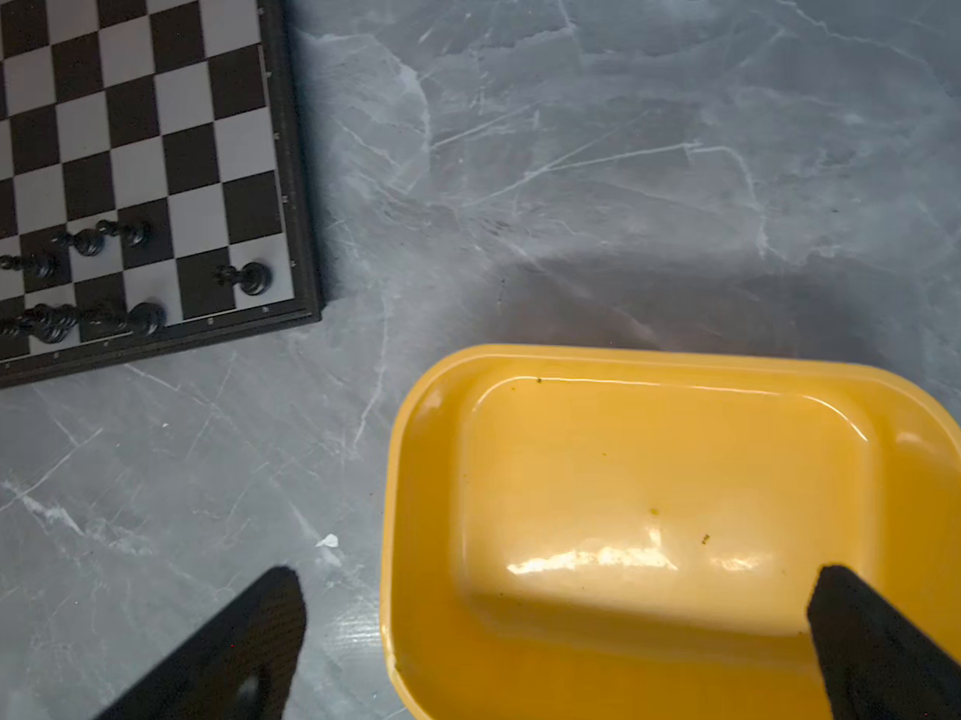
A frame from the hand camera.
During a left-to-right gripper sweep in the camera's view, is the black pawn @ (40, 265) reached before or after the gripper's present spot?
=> Before
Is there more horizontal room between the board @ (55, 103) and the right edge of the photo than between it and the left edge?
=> Yes
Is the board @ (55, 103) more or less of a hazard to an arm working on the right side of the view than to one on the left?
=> Less
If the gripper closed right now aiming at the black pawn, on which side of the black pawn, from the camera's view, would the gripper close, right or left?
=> Right
